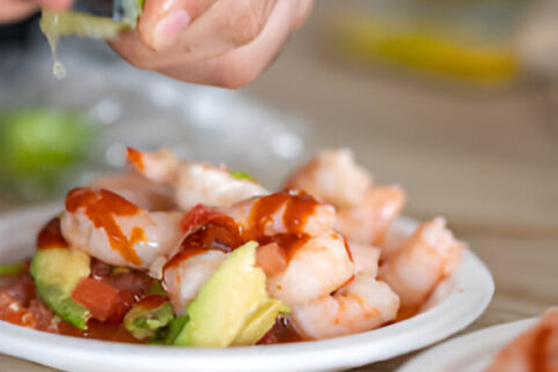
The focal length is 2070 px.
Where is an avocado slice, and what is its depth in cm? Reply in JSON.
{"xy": [231, 305], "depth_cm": 57.2}
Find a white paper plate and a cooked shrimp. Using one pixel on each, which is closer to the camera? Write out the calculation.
White paper plate: pixel (164, 366), depth: about 55.8 cm
Cooked shrimp: pixel (194, 179), depth: about 63.0 cm
Comparison: 55.8 < 63.0
Closer: white paper plate
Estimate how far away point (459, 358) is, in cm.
55.8
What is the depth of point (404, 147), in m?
0.836
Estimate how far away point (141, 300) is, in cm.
60.6
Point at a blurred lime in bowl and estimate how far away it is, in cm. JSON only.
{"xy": [31, 147], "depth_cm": 75.9}
